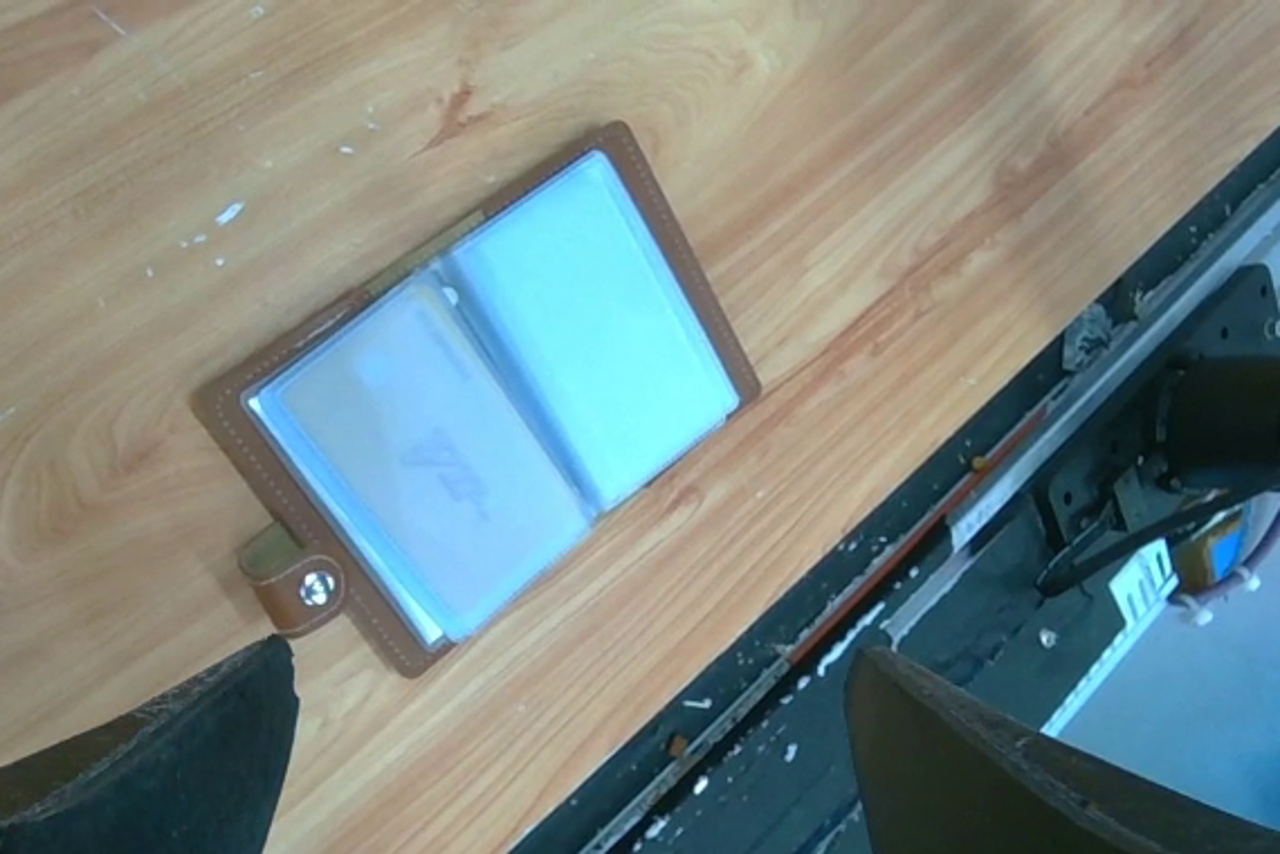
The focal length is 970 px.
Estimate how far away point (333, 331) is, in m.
0.27
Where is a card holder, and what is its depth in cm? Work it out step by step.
Pixel: (465, 410)
Edge pixels: (244, 575), (701, 272)
Size in pixels = √((701 - 244)² + (575 - 272)²) = 548 px
Real size ≈ 17.5 cm
Depth = focal length × real size / size in pixels = 970 × 17.5 / 548 = 31.0 cm
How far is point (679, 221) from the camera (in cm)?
33.0
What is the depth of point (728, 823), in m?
0.37
